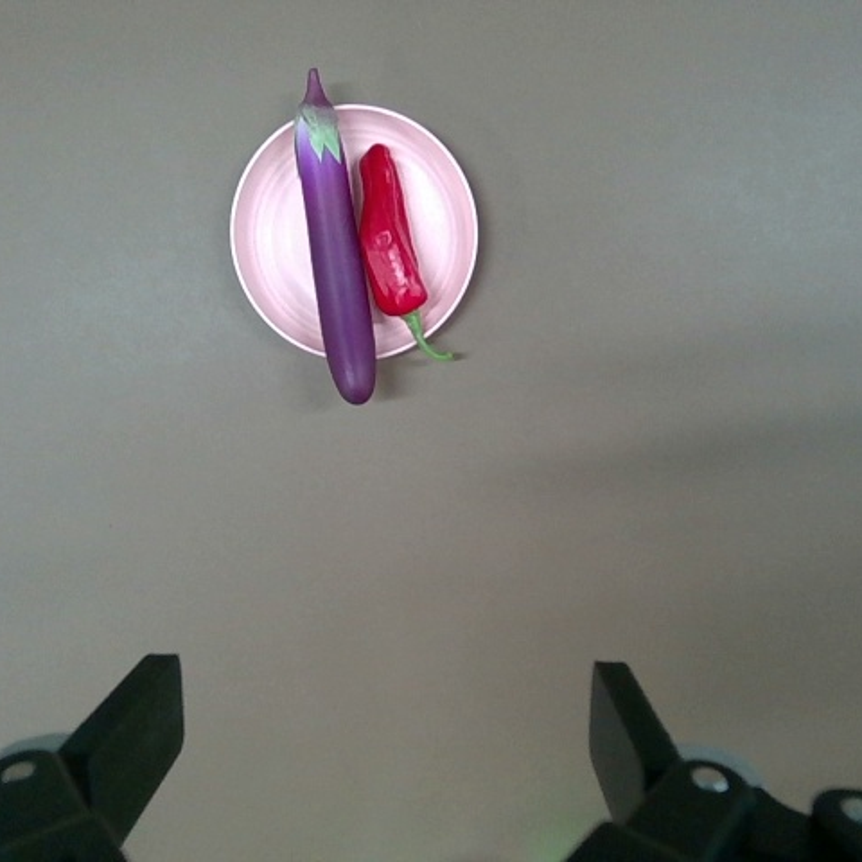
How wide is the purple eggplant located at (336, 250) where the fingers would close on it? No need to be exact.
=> 4 cm.
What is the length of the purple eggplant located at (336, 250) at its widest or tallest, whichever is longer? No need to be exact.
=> 25 cm.
